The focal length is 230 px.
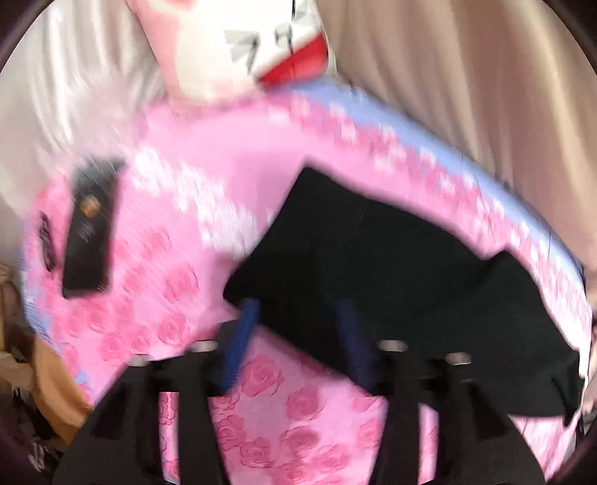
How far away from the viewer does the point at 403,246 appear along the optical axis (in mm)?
227

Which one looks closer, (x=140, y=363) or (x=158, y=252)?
(x=140, y=363)

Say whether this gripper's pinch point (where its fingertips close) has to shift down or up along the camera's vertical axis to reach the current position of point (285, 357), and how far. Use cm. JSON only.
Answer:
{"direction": "down", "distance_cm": 6.1}

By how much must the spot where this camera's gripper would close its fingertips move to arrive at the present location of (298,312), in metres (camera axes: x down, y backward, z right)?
(0.024, -0.057, 0.001)

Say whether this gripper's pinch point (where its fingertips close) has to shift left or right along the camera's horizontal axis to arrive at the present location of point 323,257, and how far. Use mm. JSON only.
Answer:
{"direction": "right", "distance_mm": 24}

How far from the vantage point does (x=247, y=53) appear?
27.9cm

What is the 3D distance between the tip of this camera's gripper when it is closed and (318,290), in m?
0.067

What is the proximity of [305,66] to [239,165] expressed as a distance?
10.91 inches

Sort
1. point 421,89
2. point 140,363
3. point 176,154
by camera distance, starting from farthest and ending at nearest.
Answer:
point 421,89 → point 176,154 → point 140,363

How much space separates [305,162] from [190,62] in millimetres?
265

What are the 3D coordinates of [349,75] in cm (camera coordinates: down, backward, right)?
(-38.2, -41.2, 11.8)

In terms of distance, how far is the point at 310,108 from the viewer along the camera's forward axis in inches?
15.40

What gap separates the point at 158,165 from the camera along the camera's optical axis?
267mm

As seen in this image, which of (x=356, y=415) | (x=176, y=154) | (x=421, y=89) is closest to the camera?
(x=356, y=415)

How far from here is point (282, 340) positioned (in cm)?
18.2

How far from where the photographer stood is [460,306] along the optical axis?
20.0 centimetres

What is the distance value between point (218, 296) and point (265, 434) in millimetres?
131

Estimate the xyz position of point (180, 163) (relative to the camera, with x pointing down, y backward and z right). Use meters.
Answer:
(-0.109, -0.272, -0.160)

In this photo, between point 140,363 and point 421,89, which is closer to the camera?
point 140,363

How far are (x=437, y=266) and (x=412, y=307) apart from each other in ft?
0.198

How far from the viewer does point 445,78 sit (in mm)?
272

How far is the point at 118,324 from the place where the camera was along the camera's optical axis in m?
0.163

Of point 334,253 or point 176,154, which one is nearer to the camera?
point 334,253

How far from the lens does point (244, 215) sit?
24.2 cm

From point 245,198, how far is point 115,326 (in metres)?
0.200

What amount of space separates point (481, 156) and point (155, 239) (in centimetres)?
59.7

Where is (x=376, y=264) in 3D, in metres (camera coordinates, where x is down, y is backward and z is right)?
(0.021, -0.214, 0.077)
